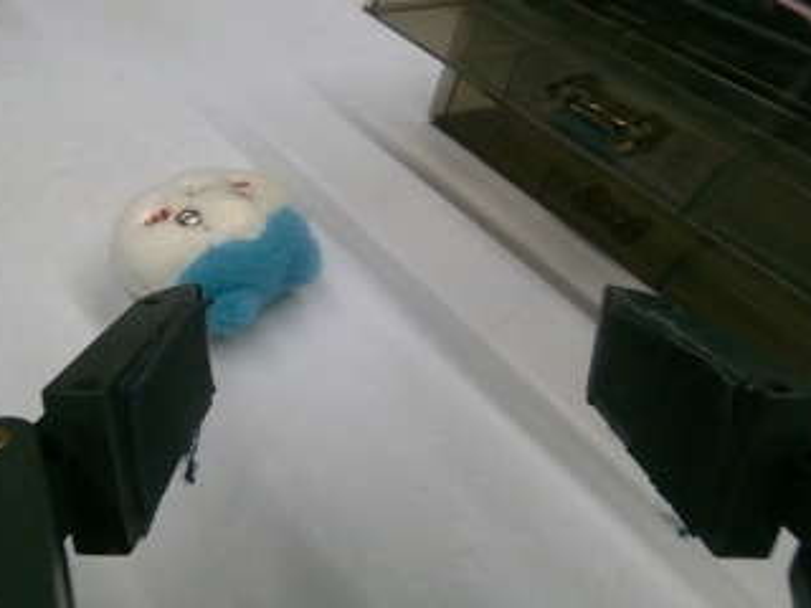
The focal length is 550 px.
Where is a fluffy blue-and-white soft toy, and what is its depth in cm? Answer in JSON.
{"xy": [214, 234], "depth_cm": 16.6}
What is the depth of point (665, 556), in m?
0.160
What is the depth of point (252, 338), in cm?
18.0
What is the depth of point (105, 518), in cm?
6.8
